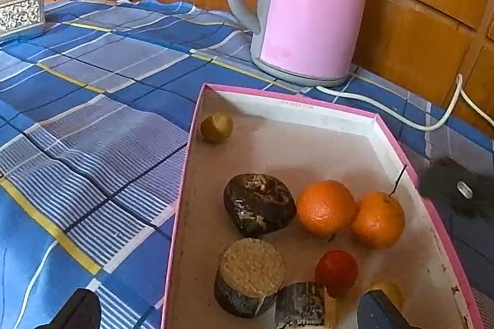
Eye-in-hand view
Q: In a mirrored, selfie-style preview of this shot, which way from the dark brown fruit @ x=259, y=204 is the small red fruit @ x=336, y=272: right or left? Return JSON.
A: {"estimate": "left"}
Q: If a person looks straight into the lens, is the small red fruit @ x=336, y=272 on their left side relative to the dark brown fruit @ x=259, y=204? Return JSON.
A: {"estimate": "yes"}
